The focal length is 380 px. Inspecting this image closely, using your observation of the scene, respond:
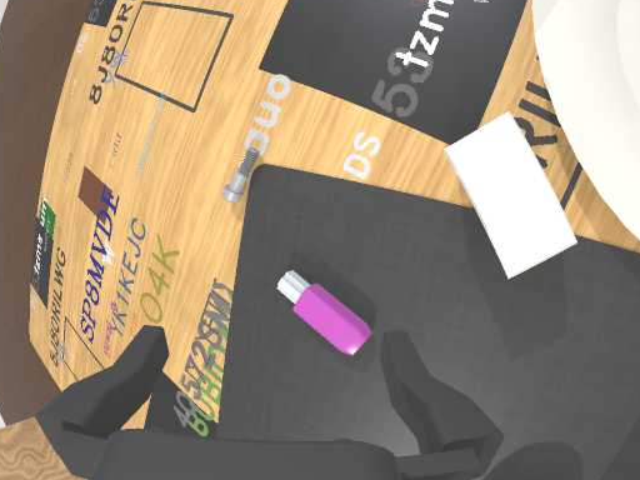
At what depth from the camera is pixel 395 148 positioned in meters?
0.181

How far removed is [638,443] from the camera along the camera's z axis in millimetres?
130

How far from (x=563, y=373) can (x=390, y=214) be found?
12.0 centimetres

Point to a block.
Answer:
(511, 195)

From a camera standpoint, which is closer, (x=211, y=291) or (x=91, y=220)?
(x=211, y=291)

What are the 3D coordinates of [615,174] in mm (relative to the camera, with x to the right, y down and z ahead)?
(124, -26, 123)

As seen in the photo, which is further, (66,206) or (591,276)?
(66,206)

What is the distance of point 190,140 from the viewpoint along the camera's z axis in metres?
0.241

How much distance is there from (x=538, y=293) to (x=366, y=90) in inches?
5.16

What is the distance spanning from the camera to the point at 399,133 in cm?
17.9

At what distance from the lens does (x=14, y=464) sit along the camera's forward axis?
1.340ft

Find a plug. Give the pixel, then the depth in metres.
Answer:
[325, 313], 0.189 metres

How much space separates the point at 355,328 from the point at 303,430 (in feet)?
0.299

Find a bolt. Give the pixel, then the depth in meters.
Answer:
(240, 176), 0.213 meters

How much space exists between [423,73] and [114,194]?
0.261 meters

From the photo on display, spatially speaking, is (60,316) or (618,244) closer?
(618,244)

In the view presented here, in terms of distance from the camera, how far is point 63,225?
34.2 centimetres

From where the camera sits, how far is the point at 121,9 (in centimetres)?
27.4

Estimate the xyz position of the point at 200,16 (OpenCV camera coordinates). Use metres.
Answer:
(-0.085, -0.161, 0.230)

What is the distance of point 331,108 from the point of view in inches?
7.61
